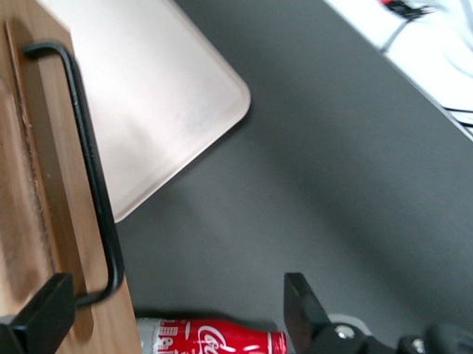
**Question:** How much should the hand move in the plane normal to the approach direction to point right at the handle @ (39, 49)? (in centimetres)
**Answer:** Move 7.6 centimetres left and 10.5 centimetres up.

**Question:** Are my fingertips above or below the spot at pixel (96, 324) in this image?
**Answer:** The fingertips appear above the spot at pixel (96, 324) in the image.

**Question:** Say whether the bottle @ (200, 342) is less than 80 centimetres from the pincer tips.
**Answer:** yes

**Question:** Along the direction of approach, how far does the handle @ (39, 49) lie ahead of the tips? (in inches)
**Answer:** Something like 2.0 inches.

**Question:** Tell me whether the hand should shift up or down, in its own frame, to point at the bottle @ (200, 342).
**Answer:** Shift down.

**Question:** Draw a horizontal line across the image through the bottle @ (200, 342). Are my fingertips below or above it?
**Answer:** In the image, the fingertips are above the bottle @ (200, 342).

